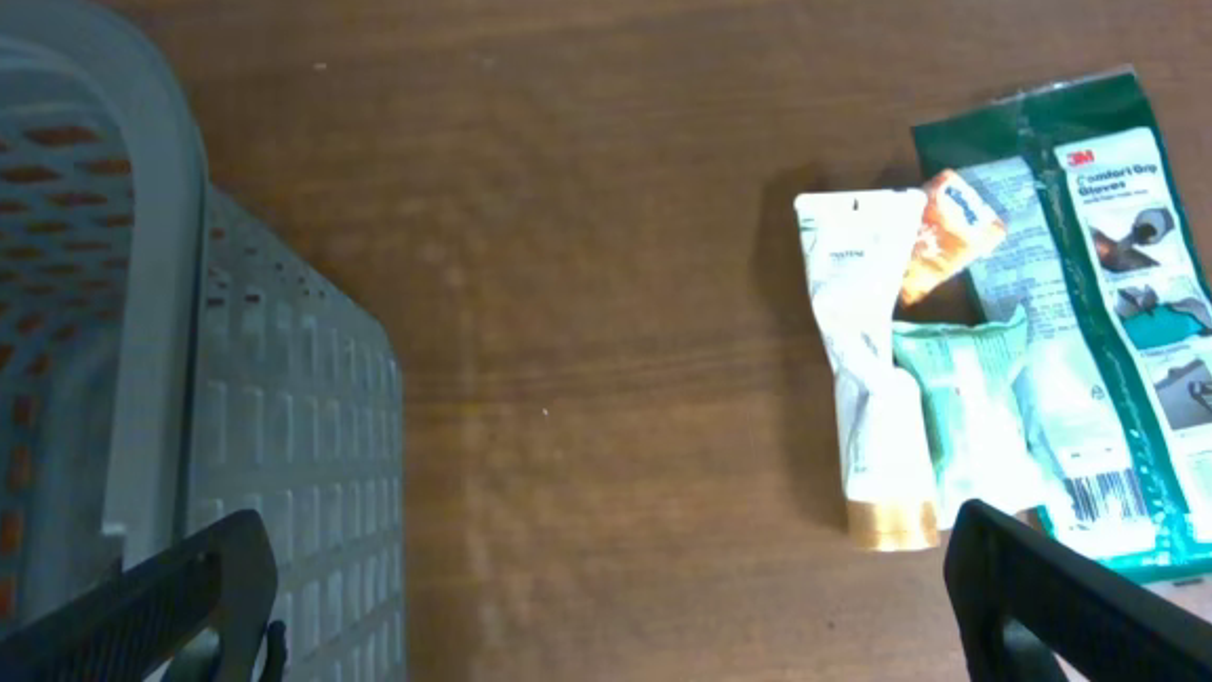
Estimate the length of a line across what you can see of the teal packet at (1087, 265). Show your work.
Physical size ≈ 30.5 cm
Opposite edges: (1030, 93), (1192, 576)
Apparent size = √((1192 - 1030)² + (576 - 93)²) = 509 px
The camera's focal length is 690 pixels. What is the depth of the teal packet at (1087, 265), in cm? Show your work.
Depth = focal length · physical size / apparent size = 690 · 30.5 / 509 = 41.3 cm
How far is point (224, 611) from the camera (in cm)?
8.4
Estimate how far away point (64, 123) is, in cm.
22.5
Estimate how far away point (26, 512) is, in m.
0.414
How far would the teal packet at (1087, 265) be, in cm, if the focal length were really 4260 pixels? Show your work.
Depth = focal length · physical size / apparent size = 4260 · 30.5 / 509 = 255.3 cm
